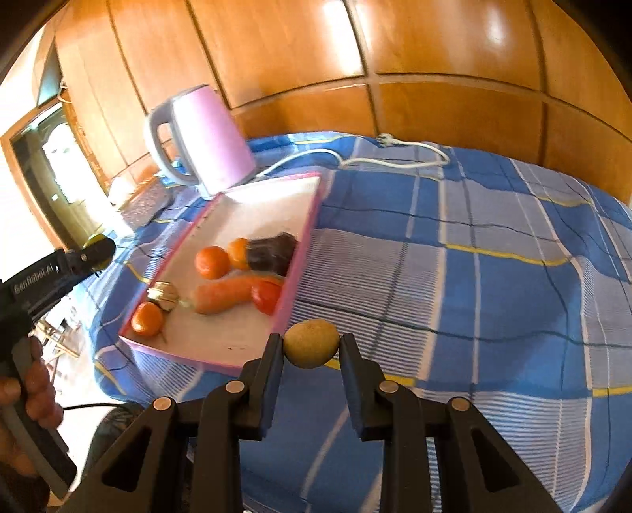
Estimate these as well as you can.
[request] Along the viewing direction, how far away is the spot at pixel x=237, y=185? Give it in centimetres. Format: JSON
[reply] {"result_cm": 45.2}
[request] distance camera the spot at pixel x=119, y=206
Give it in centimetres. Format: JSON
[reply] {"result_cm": 45.4}
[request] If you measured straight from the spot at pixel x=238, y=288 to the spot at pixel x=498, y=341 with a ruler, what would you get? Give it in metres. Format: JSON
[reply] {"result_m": 0.232}
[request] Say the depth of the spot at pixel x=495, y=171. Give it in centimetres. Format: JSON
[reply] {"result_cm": 29.9}
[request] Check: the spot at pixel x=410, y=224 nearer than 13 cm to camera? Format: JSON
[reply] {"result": false}
